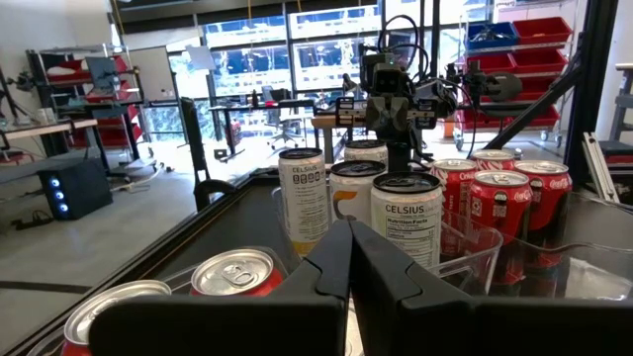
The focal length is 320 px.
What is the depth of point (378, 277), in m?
0.07
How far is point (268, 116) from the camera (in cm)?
395.6
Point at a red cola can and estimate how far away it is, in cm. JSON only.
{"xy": [456, 171], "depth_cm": 40.2}
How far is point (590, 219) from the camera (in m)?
0.54
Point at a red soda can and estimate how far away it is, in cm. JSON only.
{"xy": [493, 159], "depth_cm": 43.0}
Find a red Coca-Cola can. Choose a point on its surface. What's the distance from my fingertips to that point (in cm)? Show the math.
Where the fingertips would meet: pixel (349, 236), depth: about 11.0 cm
Red Coca-Cola can: pixel (238, 272), depth: about 24.3 cm
Ahead = object depth - fingertip depth = 24.3 - 11.0 = 13.3 cm
Right of the fingertips: about -7.2 cm
Down from the fingertips: about 5.1 cm
Straight-line distance = sqrt(ahead^2 + right^2 + down^2) = sqrt(13.3^2 + (-7.2)^2 + 5.1^2) = 16.0 cm
